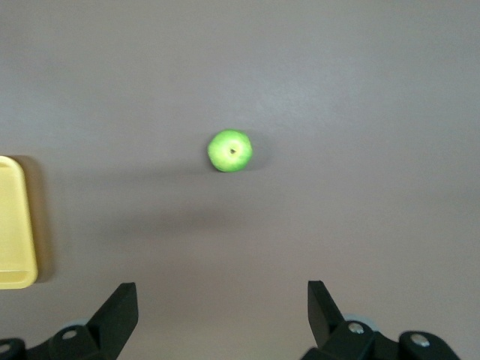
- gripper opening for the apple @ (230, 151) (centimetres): 7.7
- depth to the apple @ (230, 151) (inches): 19.4
